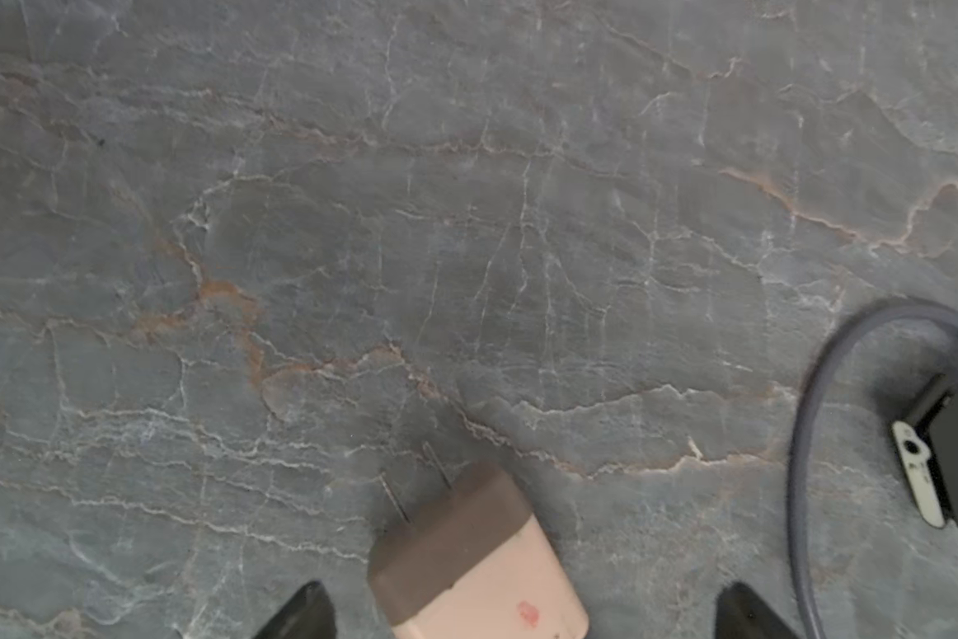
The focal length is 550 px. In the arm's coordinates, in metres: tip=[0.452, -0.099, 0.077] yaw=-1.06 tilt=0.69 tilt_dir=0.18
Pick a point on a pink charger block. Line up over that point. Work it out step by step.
Pink charger block: pixel (478, 602)
Going straight down, the gripper lands at: (481, 537)
Error right in the image: about 0.000 m
Error up in the image: about -0.014 m
Image right, in the arm's axes = (cos(yaw), sin(yaw)) = (cos(-1.06), sin(-1.06)) = (0.489, -0.872)
Image up, in the arm's axes = (-sin(yaw), cos(yaw)) = (0.872, 0.489)
Move = error right * image right + error up * image up = 0.000 * (0.489, -0.872) + (-0.014) * (0.872, 0.489) = (-0.012, -0.007) m
Target = tip + move = (0.452, -0.099) + (-0.012, -0.007) = (0.440, -0.106) m
Length of the move = sqrt((-0.012)^2 + (-0.007)^2) = 0.014 m
Lined up to begin with (within 0.02 m)? 0.014 < 0.02, so yes
